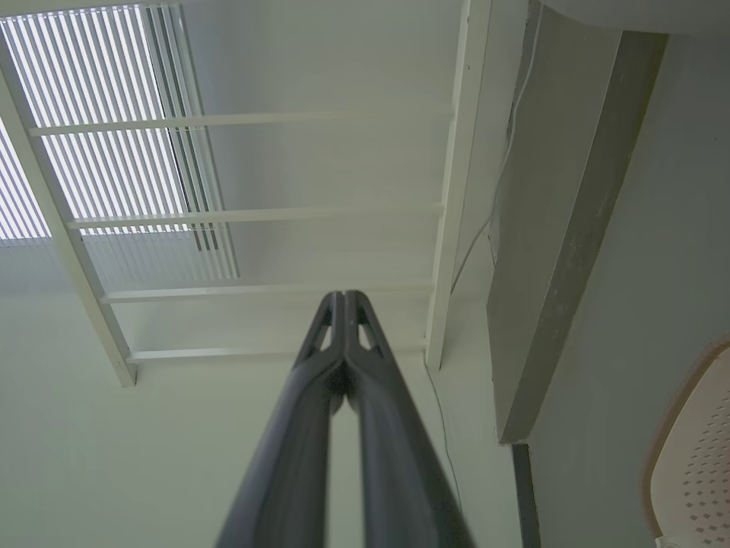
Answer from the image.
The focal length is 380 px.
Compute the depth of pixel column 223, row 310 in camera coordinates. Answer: Around 103.6 centimetres.
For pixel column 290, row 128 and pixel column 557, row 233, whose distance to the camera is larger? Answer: Pixel column 290, row 128.
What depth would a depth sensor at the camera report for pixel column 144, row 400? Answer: Around 97.1 centimetres.
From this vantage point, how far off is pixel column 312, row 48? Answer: Around 83.2 centimetres.
